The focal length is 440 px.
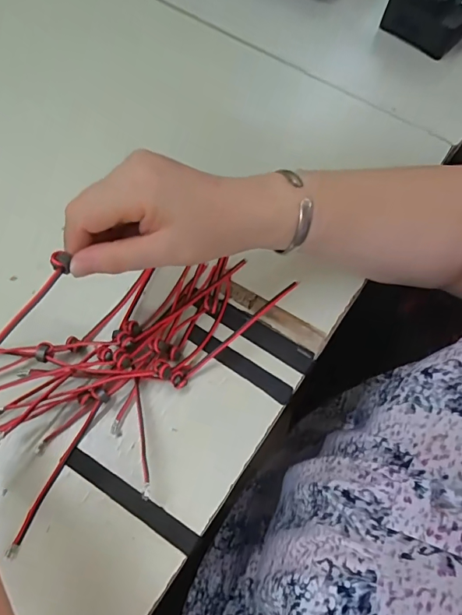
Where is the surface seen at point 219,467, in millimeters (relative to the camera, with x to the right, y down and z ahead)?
(-9, 121, 319)

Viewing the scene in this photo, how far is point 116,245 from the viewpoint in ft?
0.861

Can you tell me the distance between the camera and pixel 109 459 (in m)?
0.313

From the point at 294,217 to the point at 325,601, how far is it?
0.232 metres

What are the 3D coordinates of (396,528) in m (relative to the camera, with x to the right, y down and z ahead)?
(0.086, 0.116, 0.226)

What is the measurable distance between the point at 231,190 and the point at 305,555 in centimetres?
22.8

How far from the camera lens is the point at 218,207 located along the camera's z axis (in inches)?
10.61

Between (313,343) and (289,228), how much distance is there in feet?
0.334

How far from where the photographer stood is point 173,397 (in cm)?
33.5

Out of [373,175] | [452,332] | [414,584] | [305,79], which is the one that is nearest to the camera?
[414,584]

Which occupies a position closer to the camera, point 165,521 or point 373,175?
point 165,521

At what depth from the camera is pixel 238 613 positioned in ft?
1.254

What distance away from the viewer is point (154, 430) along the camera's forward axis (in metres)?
0.324

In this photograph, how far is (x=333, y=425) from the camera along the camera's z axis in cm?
51.4

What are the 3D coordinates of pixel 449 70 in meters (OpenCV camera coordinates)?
(0.222, -0.240, 0.489)

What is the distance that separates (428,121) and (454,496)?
0.383 metres

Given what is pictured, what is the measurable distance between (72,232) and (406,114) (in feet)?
1.255

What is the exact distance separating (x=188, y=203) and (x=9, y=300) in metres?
0.198

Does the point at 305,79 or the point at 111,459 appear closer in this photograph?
the point at 111,459

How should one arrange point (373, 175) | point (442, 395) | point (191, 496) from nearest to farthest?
1. point (442, 395)
2. point (191, 496)
3. point (373, 175)

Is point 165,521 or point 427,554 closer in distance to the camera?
point 427,554

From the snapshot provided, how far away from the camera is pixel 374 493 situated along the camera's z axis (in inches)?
9.84

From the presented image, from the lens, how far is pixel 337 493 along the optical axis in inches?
10.57
